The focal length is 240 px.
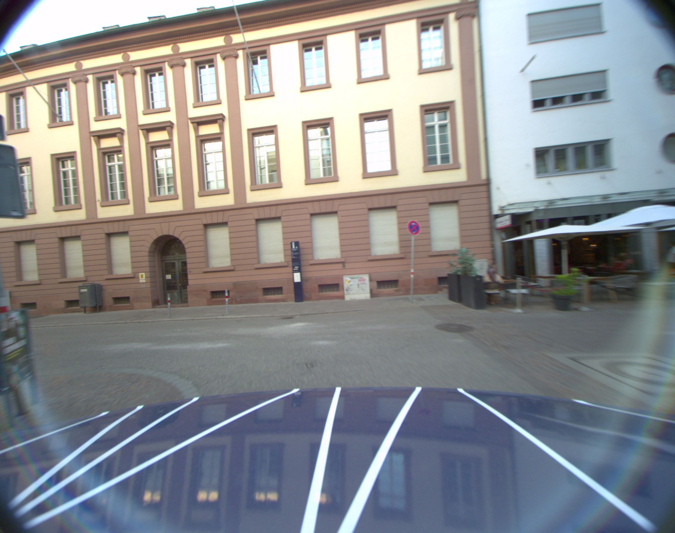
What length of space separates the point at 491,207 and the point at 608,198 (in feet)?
15.0

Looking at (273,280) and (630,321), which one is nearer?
(630,321)

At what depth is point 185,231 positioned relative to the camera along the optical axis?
1177cm

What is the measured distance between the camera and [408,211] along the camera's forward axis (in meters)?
10.6

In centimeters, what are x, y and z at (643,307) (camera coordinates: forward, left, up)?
(679, -875, -109)

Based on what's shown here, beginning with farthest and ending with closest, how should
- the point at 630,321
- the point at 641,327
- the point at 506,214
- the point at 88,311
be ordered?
the point at 88,311
the point at 506,214
the point at 630,321
the point at 641,327

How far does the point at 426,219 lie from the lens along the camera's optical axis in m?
10.5

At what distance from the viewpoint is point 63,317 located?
39.6 feet

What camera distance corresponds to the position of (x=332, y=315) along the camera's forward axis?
28.5ft

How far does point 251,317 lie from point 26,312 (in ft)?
46.5

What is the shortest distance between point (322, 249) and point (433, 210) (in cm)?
534

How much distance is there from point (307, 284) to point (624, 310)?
34.2 feet

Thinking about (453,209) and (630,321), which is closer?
(630,321)

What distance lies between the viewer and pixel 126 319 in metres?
10.3

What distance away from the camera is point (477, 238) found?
10.3m

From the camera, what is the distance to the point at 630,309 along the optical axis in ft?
21.7

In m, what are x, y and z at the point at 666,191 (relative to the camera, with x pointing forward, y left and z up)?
(9.55, -13.20, 3.14)

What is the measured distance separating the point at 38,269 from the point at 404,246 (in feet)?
62.4

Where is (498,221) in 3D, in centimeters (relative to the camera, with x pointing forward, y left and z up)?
(1010, -678, 202)

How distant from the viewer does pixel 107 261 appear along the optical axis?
12287mm

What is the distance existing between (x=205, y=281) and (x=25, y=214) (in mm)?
10818

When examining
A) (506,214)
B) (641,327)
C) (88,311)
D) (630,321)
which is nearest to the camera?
(641,327)

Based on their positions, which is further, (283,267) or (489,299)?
(283,267)
